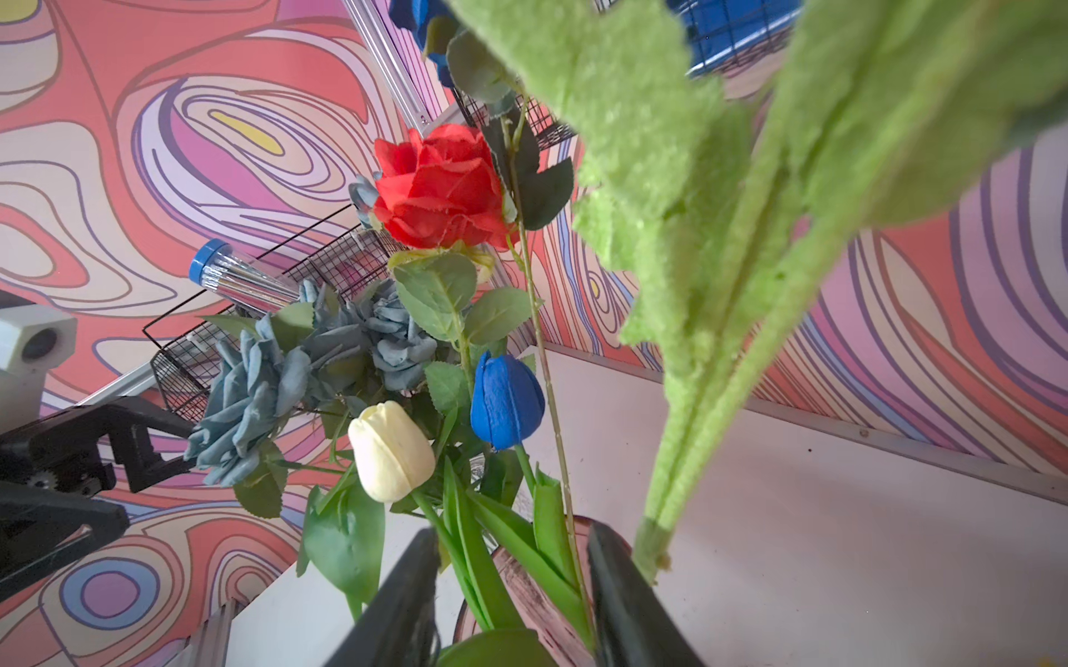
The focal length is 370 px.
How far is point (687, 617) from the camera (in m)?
0.33
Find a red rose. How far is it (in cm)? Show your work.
Pixel: (439, 184)
Edge pixels: (376, 186), (501, 187)
Size in the image = √((501 - 376)² + (187 - 186)²) = 125 px
Physical size ≈ 6.2 cm
Distance from the camera = focal length · physical size / size in the image = 370 · 6.2 / 125 = 18.4 cm
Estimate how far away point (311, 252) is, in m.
0.63
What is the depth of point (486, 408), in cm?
18.0
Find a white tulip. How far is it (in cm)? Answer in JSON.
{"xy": [391, 446], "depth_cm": 17.6}
